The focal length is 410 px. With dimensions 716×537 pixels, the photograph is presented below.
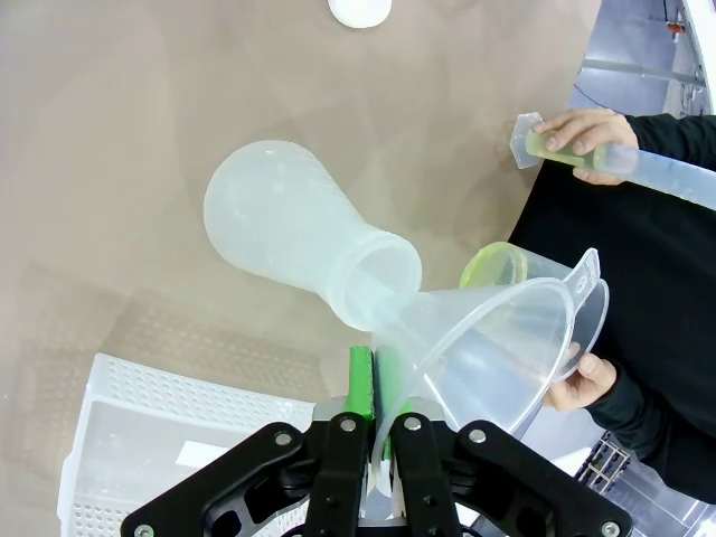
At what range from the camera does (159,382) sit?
0.960 ft

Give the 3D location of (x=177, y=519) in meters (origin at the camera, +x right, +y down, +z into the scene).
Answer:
(-0.039, 0.051, 0.068)

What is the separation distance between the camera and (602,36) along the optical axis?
5.513 ft

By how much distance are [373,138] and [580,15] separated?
0.393 metres

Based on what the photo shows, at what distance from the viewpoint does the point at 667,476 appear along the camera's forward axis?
1.295 feet

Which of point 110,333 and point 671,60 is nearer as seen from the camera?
point 110,333

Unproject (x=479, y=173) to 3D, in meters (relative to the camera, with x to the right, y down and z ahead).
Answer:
(0.131, -0.114, 0.421)

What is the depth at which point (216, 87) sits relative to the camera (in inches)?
10.09

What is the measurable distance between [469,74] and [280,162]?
0.228 metres

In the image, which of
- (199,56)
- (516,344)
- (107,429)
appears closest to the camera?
(516,344)

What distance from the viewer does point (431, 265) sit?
433 mm

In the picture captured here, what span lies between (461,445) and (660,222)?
0.464 m

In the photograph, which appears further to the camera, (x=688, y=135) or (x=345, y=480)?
(x=688, y=135)

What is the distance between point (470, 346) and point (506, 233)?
0.367 m

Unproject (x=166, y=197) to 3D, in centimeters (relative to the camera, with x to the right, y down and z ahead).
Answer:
(-14.2, -5.9, 26.8)

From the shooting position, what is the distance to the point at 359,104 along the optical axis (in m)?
0.319

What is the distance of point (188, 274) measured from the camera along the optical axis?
0.979 feet

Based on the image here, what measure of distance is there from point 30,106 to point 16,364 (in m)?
0.201

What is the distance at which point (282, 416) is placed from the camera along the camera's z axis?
0.358 metres

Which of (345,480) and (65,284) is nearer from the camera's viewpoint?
(345,480)

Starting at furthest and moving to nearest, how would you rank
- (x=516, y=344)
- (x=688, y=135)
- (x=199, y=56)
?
1. (x=688, y=135)
2. (x=199, y=56)
3. (x=516, y=344)

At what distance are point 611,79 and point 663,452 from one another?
2247mm

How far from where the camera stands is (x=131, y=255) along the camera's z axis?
0.881 ft
